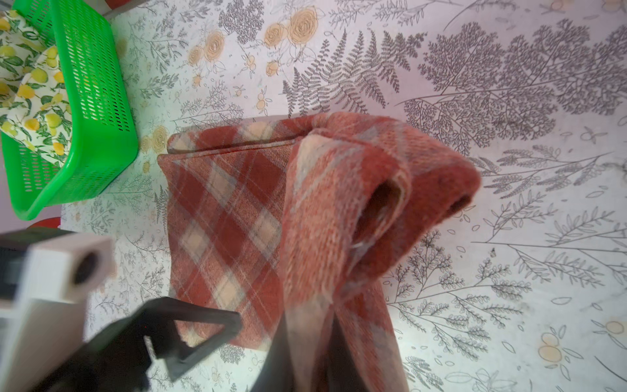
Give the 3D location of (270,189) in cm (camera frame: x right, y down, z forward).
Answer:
(-4.3, -0.1, 24.6)

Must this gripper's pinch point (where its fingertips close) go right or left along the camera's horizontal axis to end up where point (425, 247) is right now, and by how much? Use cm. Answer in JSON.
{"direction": "right", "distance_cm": 10.8}

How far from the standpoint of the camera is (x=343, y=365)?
0.06 m

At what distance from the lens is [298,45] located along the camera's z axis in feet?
0.87

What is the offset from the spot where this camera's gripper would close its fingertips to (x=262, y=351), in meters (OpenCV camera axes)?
(-0.058, 0.138, 0.182)

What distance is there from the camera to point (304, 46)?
0.859ft

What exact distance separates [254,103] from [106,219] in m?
0.40

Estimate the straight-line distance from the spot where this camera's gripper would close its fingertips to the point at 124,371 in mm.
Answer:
138

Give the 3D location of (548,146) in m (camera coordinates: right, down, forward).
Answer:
(0.185, -0.032, 0.170)

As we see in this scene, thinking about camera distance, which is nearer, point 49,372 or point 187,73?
point 49,372

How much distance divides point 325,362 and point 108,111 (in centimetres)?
47.5

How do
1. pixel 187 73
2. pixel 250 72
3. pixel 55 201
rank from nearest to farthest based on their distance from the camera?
pixel 250 72, pixel 187 73, pixel 55 201

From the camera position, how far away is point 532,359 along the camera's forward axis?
0.17 metres

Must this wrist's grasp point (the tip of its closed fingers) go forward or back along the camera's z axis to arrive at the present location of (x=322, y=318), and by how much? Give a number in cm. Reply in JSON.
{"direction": "back", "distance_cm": 2.4}

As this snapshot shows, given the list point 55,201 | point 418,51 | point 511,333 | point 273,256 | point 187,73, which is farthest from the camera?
point 55,201

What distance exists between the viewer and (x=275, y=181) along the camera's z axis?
0.24 m

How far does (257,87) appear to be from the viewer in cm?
29.0

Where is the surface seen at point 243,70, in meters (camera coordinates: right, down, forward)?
(-0.091, -0.154, 0.300)

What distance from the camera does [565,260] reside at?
0.17 meters

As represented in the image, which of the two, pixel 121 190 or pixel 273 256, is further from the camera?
pixel 121 190

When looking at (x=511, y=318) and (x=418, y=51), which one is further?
(x=418, y=51)

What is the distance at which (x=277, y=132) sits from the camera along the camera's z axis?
10.22 inches

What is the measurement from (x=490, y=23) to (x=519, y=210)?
14.9 cm

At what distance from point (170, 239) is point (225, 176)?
14.8 cm

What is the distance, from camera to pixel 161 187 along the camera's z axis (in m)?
0.37

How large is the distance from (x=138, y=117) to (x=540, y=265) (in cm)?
57.5

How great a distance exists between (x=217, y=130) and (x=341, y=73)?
0.592 feet
